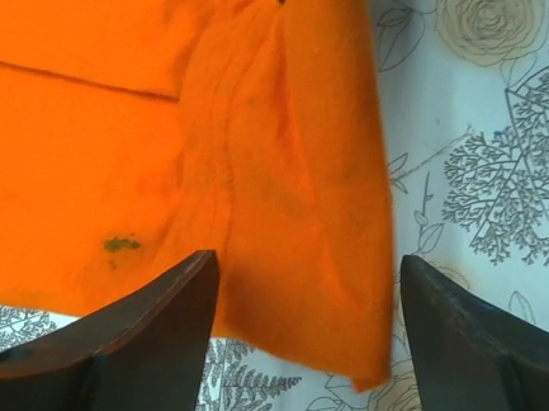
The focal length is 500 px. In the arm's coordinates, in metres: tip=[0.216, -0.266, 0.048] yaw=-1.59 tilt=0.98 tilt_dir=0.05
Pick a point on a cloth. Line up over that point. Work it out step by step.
Cloth: at (146, 79)
Where the gripper would land: (308, 263)
Gap right in the image ≈ -0.061 m
Gap up in the image ≈ 0.066 m
Image right, in the arm's axes = (cos(yaw), sin(yaw)) = (cos(-1.59), sin(-1.59)) = (-0.019, -1.000)
Image up, in the arm's axes = (-sin(yaw), cos(yaw)) = (1.000, -0.019)
Move = gap right × image right + gap up × image up = -0.061 × (-0.019, -1.000) + 0.066 × (1.000, -0.019) = (0.067, 0.060) m
New position = tip + move = (0.216, -0.266) + (0.067, 0.060) = (0.283, -0.206) m
Distance to move = √(0.067² + 0.060²) = 0.090 m
Lined up before the move (within 0.02 m)? 0.090 ≥ 0.02, so no
